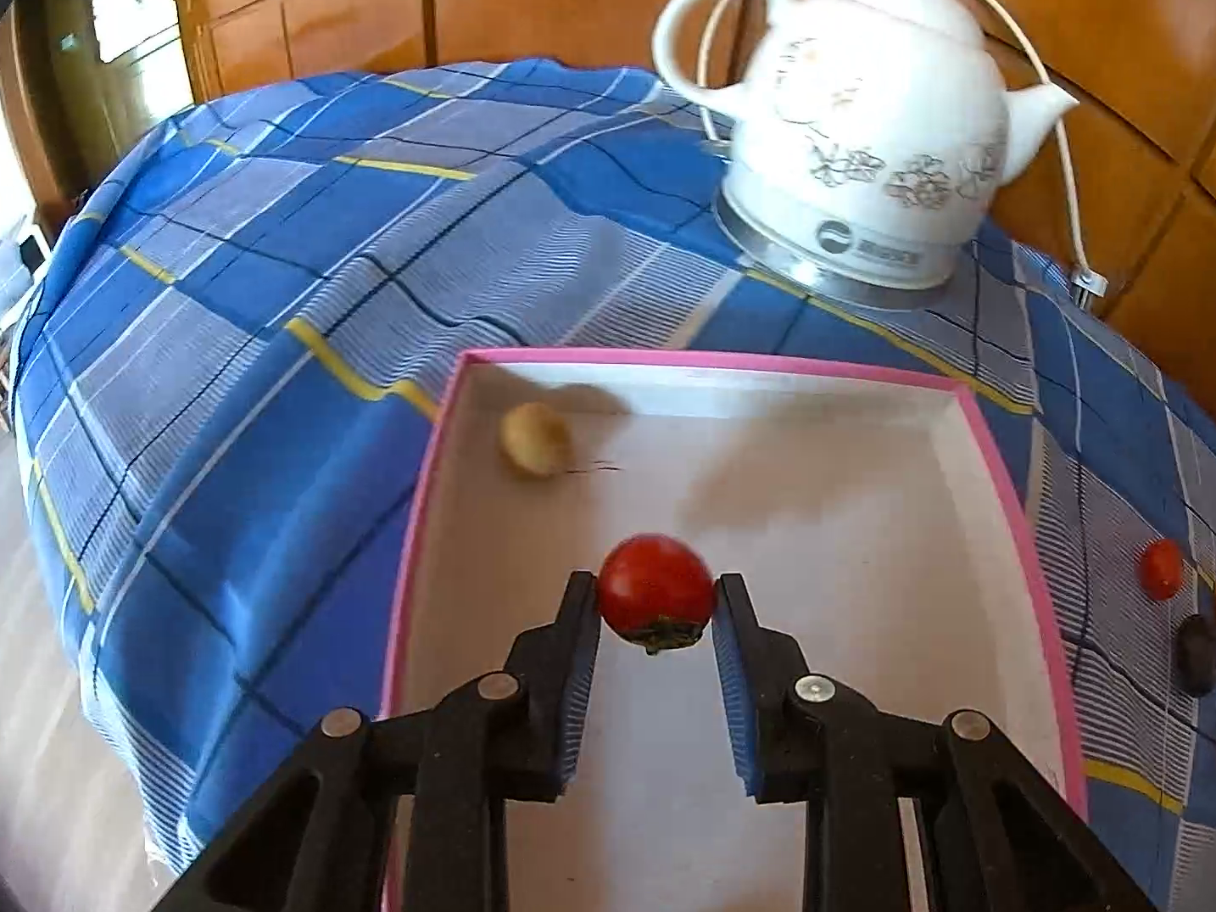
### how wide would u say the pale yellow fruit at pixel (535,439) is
About 2.2 cm.

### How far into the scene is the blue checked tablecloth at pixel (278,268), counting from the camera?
About 22.9 cm.

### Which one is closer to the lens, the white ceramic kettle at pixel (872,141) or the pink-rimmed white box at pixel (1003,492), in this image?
The pink-rimmed white box.

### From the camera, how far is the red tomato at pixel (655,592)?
About 10.6 cm.

